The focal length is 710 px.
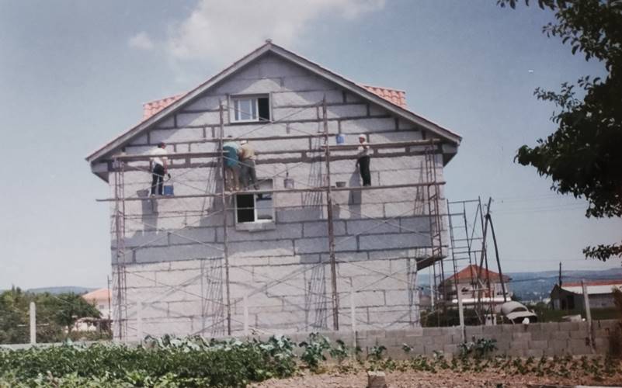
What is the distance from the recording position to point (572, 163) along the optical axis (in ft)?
31.7

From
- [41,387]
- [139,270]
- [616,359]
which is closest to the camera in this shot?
[41,387]

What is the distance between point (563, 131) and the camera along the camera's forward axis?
33.8 ft

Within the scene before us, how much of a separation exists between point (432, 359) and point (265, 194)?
6.38 m

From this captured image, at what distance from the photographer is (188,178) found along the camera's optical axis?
57.9 ft

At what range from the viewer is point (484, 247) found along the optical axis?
19.7m

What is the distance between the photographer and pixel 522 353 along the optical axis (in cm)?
1392

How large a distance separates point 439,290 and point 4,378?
1115 cm

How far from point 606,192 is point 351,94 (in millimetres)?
8586

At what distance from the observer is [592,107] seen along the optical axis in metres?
9.84

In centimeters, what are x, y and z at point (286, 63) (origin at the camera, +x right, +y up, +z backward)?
(-63, 332, -1792)

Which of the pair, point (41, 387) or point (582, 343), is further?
point (582, 343)

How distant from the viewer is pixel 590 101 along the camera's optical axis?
988 cm

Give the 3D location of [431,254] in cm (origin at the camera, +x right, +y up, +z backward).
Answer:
(292, -146, -1712)

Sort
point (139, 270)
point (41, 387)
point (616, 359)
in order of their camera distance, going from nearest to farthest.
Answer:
1. point (41, 387)
2. point (616, 359)
3. point (139, 270)

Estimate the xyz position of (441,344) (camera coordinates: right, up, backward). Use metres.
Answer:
(2.59, -2.98, -13.98)

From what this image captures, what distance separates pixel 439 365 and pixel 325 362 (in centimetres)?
216

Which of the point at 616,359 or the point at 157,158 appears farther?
the point at 157,158

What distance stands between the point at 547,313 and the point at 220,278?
38.1 ft

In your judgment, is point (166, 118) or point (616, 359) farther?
point (166, 118)

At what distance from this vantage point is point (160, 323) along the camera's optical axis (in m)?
17.1

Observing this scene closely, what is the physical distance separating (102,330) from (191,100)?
11.2 m

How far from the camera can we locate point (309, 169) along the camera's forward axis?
17641 millimetres
